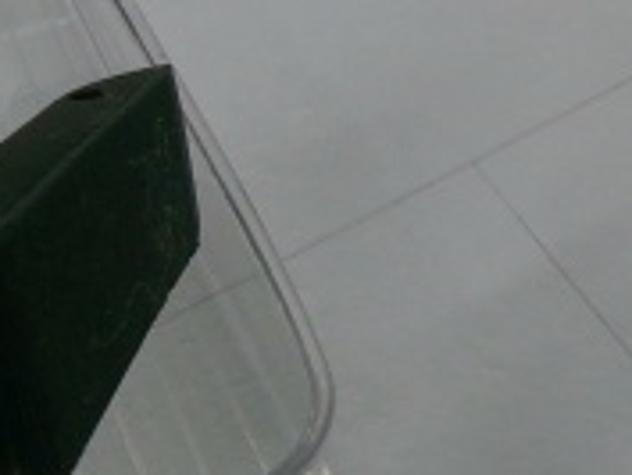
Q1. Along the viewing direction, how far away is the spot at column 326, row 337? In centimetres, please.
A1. around 17.9 centimetres

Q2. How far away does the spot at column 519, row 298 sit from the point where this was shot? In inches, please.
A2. around 7.0 inches

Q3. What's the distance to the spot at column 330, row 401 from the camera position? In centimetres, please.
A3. around 17.2 centimetres

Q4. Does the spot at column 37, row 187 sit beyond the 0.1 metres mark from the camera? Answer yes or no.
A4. no

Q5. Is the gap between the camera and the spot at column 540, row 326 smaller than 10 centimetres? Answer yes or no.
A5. no

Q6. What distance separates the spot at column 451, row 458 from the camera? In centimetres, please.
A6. around 16.2 centimetres

